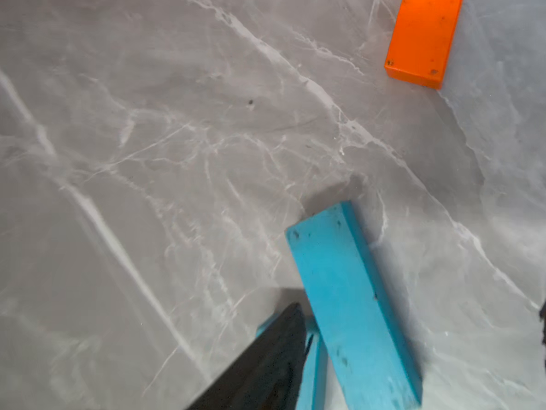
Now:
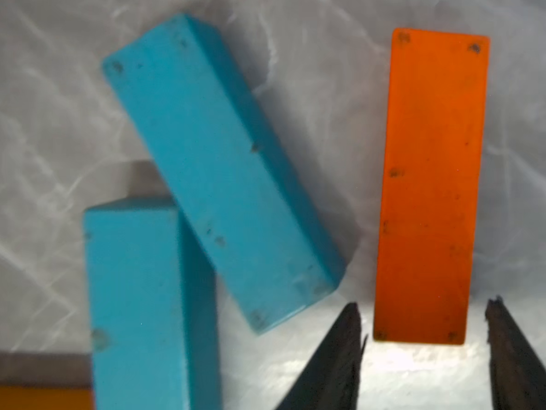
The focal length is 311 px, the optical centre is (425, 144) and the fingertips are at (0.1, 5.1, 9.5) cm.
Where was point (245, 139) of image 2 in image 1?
[370, 290]
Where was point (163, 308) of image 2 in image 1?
[299, 407]
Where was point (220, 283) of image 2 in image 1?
[340, 394]
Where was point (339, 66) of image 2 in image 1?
[428, 234]
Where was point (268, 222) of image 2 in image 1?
[379, 351]
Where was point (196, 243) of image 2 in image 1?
[328, 360]
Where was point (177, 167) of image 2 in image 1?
[323, 304]
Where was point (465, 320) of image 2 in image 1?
out of view
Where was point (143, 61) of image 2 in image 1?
[312, 231]
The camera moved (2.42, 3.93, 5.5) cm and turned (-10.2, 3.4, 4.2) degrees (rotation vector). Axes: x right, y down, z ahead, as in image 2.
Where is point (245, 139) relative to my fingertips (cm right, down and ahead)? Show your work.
Same point in image 1: (370, 290)
Lens distortion: small
Corrected for the turn = (370, 290) rotated by (10.2, -3.4, -4.2) degrees = (363, 232)
Parallax in x = 363 − 245 = 118 px
Pixels from centre = 363 − 425 = -62 px
Depth = (focal length × move right − pixels from centre × move ahead) ÷ parallax = (311 × 2.42 − (-62) × 5.5) ÷ 118 = (752.62 − (-341)) ÷ 118 = 1093.62 ÷ 118 = 9.3 cm
Right of the camera = (x − centre x) × depth ÷ focal length = (245 − 425) × 9.3 ÷ 311 = -5.4 cm
Down from the camera = (y − centre y) × depth ÷ focal length = (139 − 144) × 9.3 ÷ 311 = -0.1 cm
From the fingertips = (right, down, depth) − fingertips = (-5.4, -0.1, 9.3) − (0.1, 5.1, 9.5) = (-5.5, -5.2, -0.2) cm
Between the fingers? no
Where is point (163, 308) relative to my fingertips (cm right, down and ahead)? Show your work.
Same point in image 1: (299, 407)
Lens distortion: small
Corrected for the turn = (299, 407) rotated by (10.2, -3.4, -4.2) degrees = (310, 336)
Parallax in x = 310 − 163 = 147 px
Pixels from centre = 310 − 425 = -115 px
Depth = (focal length × move right − pixels from centre × move ahead) ÷ parallax = (311 × 2.42 − (-115) × 5.5) ÷ 147 = (752.62 − (-632.5)) ÷ 147 = 1385.12 ÷ 147 = 9.4 cm
Right of the camera ≈ -7.9 cm
Down from the camera ≈ 4.6 cm
From the fingertips = (right, down, depth) − fingertips = (-7.9, 4.6, 9.4) − (0.1, 5.1, 9.5) = (-8.0, -0.5, -0.1) cm
Between the fingers? no
